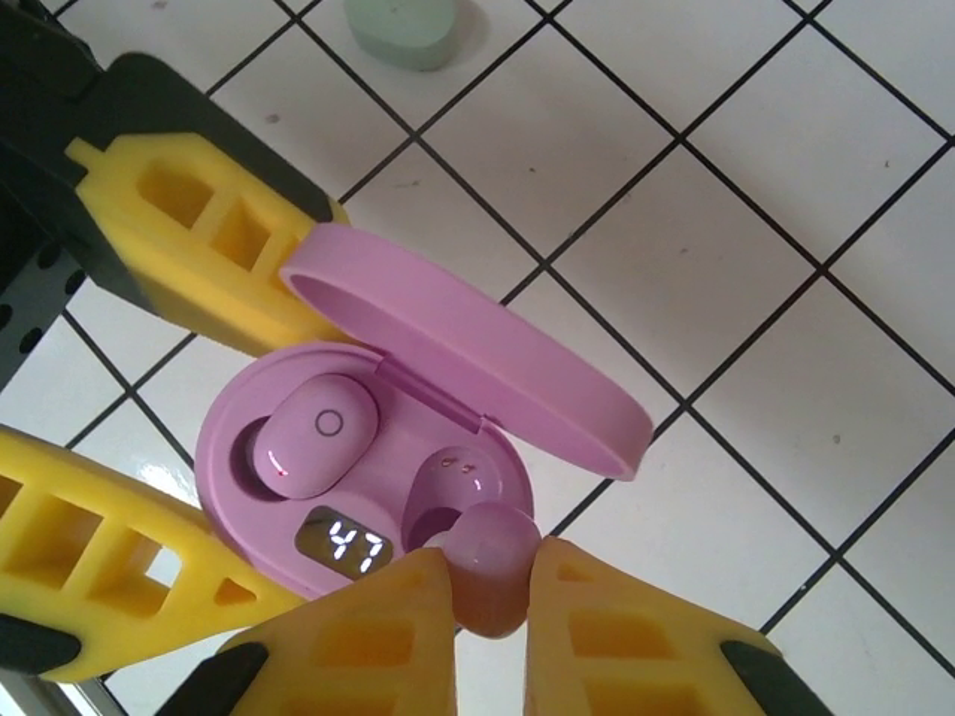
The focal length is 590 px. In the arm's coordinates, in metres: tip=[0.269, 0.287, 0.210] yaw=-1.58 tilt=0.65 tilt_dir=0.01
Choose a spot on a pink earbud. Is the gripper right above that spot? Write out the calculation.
Pink earbud: pixel (490, 567)
Going straight down, the gripper lands at: (490, 581)
Gap right in the image ≈ 0.000 m
Gap up in the image ≈ 0.004 m
Image right, in the arm's axes = (cos(yaw), sin(yaw)) = (cos(-1.58), sin(-1.58)) = (-0.009, -1.000)
Image up, in the arm's axes = (-sin(yaw), cos(yaw)) = (1.000, -0.009)
Move = gap right × image right + gap up × image up = 0.000 × (-0.009, -1.000) + 0.004 × (1.000, -0.009) = (0.004, 0.000) m
New position = tip + move = (0.269, 0.287) + (0.004, 0.000) = (0.273, 0.287) m
Distance to move = √(0.004² + 0.000²) = 0.004 m
Lined up (within 0.02 m)? 0.004 < 0.02, so yes
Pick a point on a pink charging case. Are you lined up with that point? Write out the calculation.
Pink charging case: pixel (478, 358)
Going straight down, the gripper lands at: (490, 581)
Gap right in the image ≈ -0.001 m
Gap up in the image ≈ 0.030 m
Image right, in the arm's axes = (cos(yaw), sin(yaw)) = (cos(-1.58), sin(-1.58)) = (-0.009, -1.000)
Image up, in the arm's axes = (-sin(yaw), cos(yaw)) = (1.000, -0.009)
Move = gap right × image right + gap up × image up = -0.001 × (-0.009, -1.000) + 0.030 × (1.000, -0.009) = (0.030, 0.001) m
New position = tip + move = (0.269, 0.287) + (0.030, 0.001) = (0.299, 0.288) m
Distance to move = √(0.030² + 0.001²) = 0.030 m
Lined up (within 0.02 m)? 0.030 ≥ 0.02, so no
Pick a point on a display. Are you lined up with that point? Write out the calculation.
Display: pixel (345, 545)
Going straight down, the gripper lands at: (490, 581)
Gap right in the image ≈ -0.024 m
Gap up in the image ≈ 0.006 m
Image right, in the arm's axes = (cos(yaw), sin(yaw)) = (cos(-1.58), sin(-1.58)) = (-0.009, -1.000)
Image up, in the arm's axes = (-sin(yaw), cos(yaw)) = (1.000, -0.009)
Move = gap right × image right + gap up × image up = -0.024 × (-0.009, -1.000) + 0.006 × (1.000, -0.009) = (0.006, 0.024) m
New position = tip + move = (0.269, 0.287) + (0.006, 0.024) = (0.275, 0.311) m
Distance to move = √(0.006² + 0.024²) = 0.025 m
Lined up (within 0.02 m)? 0.025 ≥ 0.02, so no
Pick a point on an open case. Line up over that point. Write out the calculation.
Open case: pixel (226, 446)
Going straight down, the gripper lands at: (490, 581)
Gap right in the image ≈ -0.041 m
Gap up in the image ≈ 0.022 m
Image right, in the arm's axes = (cos(yaw), sin(yaw)) = (cos(-1.58), sin(-1.58)) = (-0.009, -1.000)
Image up, in the arm's axes = (-sin(yaw), cos(yaw)) = (1.000, -0.009)
Move = gap right × image right + gap up × image up = -0.041 × (-0.009, -1.000) + 0.022 × (1.000, -0.009) = (0.022, 0.041) m
New position = tip + move = (0.269, 0.287) + (0.022, 0.041) = (0.291, 0.328) m
Distance to move = √(0.022² + 0.041²) = 0.047 m
Lined up before moving (within 0.02 m)? 0.047 ≥ 0.02, so no
